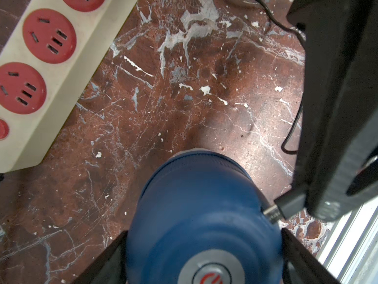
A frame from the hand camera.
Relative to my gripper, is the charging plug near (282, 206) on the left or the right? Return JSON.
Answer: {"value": "right"}
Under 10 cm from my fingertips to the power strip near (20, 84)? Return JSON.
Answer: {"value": false}
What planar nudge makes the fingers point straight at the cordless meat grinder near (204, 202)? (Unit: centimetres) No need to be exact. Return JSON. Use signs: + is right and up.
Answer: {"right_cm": 0, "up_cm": 3}
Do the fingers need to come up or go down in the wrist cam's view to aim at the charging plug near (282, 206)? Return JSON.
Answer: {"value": "up"}
